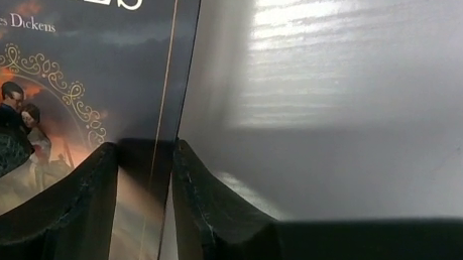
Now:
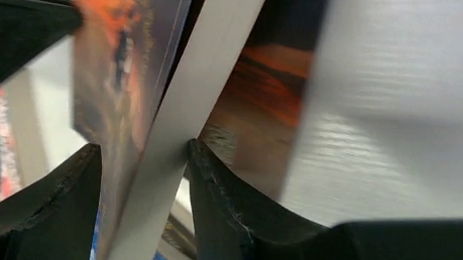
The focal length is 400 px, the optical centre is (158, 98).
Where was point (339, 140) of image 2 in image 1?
out of view
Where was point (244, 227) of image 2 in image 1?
on the gripper
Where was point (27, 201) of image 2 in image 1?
on the gripper
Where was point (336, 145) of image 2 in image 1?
out of view
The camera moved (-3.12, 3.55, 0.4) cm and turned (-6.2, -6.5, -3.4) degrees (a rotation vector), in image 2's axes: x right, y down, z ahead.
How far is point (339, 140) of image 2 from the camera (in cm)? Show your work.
Same point in image 1: out of view, so can't triangulate
Estimated depth ≈ 15.4 cm
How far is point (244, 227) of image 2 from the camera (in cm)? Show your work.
Same point in image 1: it moves with the camera, so can't triangulate
Estimated depth ≈ 6.9 cm
